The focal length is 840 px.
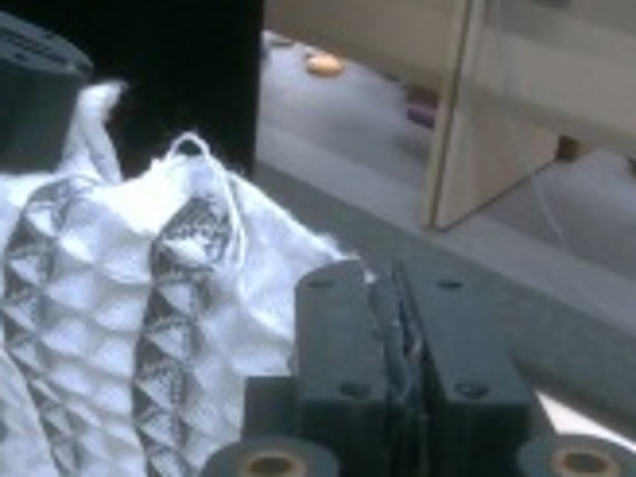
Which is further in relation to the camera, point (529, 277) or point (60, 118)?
point (529, 277)

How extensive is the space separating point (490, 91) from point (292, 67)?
109.9 centimetres

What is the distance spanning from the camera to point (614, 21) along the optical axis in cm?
157.9

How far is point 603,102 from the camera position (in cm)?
166.2

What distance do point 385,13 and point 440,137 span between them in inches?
11.74

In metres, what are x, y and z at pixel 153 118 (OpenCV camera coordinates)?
(-0.331, -0.239, 1.685)

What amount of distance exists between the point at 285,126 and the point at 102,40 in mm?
925

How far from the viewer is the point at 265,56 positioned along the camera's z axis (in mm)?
2847

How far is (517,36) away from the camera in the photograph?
67.30 inches

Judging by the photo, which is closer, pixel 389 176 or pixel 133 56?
pixel 133 56

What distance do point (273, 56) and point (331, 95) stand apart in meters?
0.354

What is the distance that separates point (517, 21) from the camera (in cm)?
169.5

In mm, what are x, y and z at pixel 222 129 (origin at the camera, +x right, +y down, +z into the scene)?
(-190, -214, 1676)

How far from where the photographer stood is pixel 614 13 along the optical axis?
1.572 metres

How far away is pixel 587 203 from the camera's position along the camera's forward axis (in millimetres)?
2158

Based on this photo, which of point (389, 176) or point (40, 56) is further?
point (389, 176)

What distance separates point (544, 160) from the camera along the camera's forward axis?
226.8 centimetres
